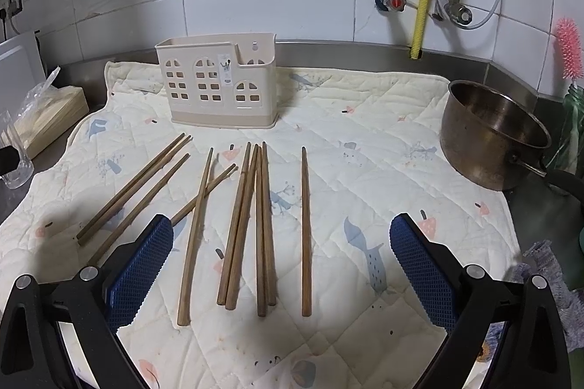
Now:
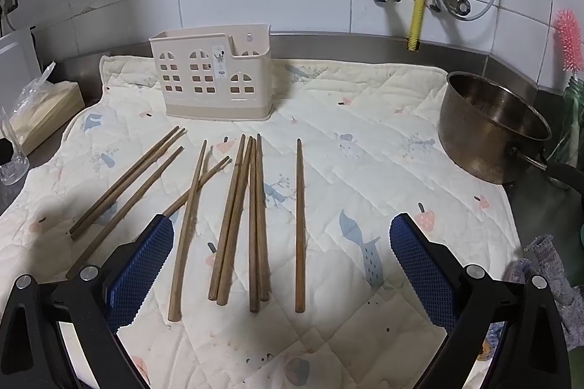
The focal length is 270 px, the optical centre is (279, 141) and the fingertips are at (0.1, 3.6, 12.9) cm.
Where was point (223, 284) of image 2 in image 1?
[231, 290]
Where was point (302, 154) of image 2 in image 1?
[307, 161]
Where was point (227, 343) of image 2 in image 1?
[235, 347]
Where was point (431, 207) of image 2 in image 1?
[432, 214]
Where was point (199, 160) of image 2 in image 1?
[206, 168]
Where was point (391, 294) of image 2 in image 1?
[394, 298]
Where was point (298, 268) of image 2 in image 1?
[304, 274]
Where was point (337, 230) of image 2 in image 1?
[342, 236]
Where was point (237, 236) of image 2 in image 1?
[244, 242]
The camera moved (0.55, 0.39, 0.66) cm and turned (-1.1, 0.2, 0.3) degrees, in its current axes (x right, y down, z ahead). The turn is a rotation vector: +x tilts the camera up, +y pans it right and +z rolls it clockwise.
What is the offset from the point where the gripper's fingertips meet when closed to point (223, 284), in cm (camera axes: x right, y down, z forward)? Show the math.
Match in image 1: (231, 290)
Lens distortion: too large to triangulate
Estimated depth ~ 19.8 cm
Right of the camera ~ -4.7 cm
Down from the camera ~ 11.9 cm
Offset = (right, down, depth) - fingertips = (-4.7, 11.9, 19.8) - (0.1, 3.6, 12.9) = (-4.8, 8.3, 6.9) cm
Between the fingers? no
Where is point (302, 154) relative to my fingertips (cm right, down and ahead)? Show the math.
Match in image 1: (307, 161)
Lens distortion: small
Without the rotation = (307, 161) rotated by (1.1, -0.2, -0.3) degrees = (306, 156)
Disparity in x = 306 - 302 = 4 px, too small to triangulate
Estimated depth ~ 34.9 cm
Right of the camera = (x - centre x) * depth / focal length = (302 - 279) * 34.9 / 270 = 3.0 cm
Down from the camera = (y - centre y) * depth / focal length = (154 - 141) * 34.9 / 270 = 1.7 cm
Offset = (right, down, depth) - fingertips = (3.0, 1.7, 34.9) - (0.1, 3.6, 12.9) = (2.9, -1.9, 22.0) cm
Between the fingers? no
